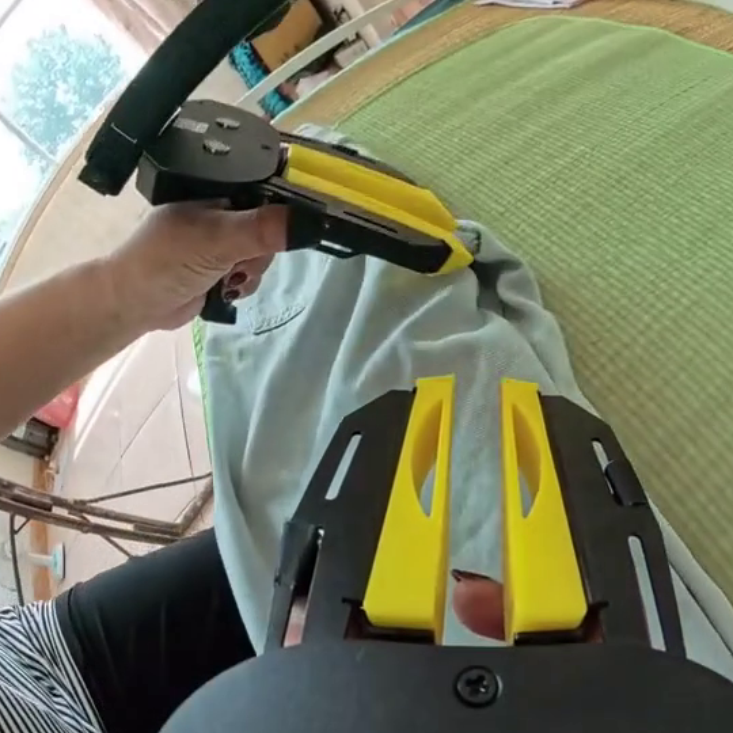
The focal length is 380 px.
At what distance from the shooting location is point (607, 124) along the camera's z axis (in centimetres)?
28.4

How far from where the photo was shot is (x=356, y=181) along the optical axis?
0.181m

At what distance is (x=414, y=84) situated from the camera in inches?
20.70

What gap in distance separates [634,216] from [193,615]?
1.615ft

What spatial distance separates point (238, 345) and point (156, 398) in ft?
5.114

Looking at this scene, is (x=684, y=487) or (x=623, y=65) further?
(x=623, y=65)

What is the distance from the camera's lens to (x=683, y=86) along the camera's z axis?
0.251 m

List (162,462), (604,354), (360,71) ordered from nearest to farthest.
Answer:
(604,354), (360,71), (162,462)

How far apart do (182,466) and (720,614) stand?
4.934 ft

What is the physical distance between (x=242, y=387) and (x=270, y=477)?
9.8cm

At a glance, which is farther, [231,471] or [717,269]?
[231,471]

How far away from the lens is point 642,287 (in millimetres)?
207

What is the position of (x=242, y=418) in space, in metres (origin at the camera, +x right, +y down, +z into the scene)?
(-0.110, 0.043, 0.332)

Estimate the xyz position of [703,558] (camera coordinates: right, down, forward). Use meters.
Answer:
(0.169, 0.101, 0.126)

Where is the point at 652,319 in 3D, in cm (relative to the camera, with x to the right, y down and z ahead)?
(17.9, -3.4, 19.5)

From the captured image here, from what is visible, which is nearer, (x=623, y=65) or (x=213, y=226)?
(x=213, y=226)

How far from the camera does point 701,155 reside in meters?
0.214

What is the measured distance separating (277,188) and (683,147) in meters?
0.338

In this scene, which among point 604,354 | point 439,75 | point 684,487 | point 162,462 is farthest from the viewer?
point 162,462

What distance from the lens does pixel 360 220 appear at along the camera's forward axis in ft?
0.540

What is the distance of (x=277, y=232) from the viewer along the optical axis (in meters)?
0.164

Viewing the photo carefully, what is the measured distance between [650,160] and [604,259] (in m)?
0.125

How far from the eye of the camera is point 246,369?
0.359 meters
